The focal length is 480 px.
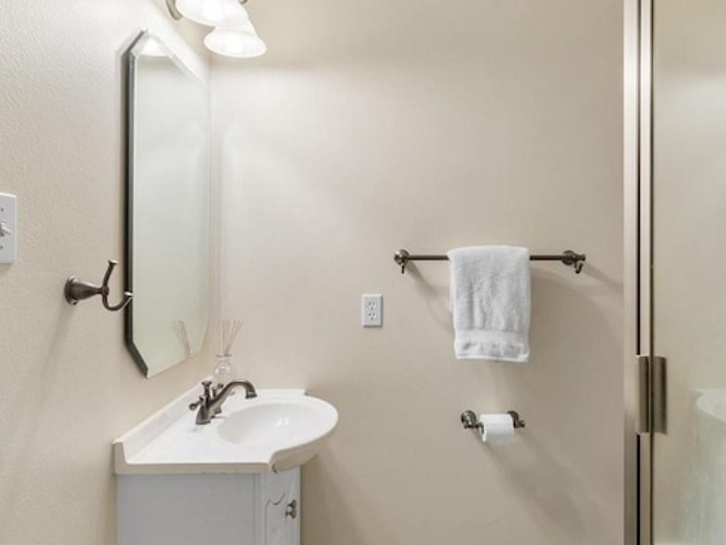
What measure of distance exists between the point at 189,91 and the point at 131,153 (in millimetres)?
463

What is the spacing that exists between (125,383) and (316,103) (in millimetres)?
1179

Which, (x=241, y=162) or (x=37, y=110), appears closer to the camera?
(x=37, y=110)

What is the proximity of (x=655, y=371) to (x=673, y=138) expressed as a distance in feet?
1.32

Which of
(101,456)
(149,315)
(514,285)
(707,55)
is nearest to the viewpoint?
(707,55)

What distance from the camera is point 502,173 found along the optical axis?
5.90 ft

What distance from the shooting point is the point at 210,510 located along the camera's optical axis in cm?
120

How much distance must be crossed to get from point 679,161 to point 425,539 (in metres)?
1.59

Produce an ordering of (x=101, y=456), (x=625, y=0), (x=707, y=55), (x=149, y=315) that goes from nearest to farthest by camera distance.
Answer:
(x=707, y=55) → (x=625, y=0) → (x=101, y=456) → (x=149, y=315)

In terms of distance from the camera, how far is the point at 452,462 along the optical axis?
1785 millimetres

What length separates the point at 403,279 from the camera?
1808 millimetres

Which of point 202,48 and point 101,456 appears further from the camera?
point 202,48

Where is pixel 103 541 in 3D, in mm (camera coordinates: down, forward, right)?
(628, 1129, -604)

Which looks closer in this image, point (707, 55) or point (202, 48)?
point (707, 55)

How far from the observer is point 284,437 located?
158 centimetres

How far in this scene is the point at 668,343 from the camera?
786mm

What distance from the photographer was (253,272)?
183 centimetres

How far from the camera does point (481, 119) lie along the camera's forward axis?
5.93 feet

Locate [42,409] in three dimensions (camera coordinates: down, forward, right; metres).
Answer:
(0.26, 0.93, -0.61)

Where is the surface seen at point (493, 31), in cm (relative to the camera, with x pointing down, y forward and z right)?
(-92, 181, 50)

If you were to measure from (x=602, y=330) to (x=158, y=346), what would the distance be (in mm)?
1552

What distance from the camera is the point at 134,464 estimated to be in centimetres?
118

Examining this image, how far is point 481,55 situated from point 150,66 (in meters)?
1.16
